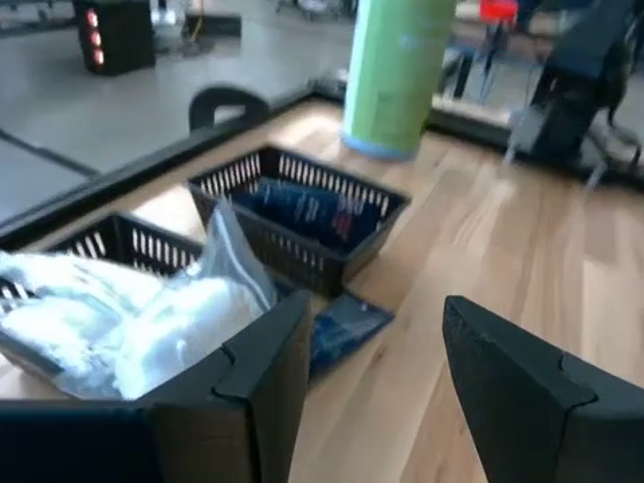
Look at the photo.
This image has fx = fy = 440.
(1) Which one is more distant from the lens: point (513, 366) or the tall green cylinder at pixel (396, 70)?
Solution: tall green cylinder at pixel (396, 70)
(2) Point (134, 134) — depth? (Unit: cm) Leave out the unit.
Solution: 249.8
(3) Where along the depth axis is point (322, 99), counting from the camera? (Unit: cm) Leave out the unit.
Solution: 68.6
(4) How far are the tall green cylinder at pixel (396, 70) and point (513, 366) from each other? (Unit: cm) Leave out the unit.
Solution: 46.1
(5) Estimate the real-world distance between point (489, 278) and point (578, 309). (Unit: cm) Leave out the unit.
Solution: 7.5
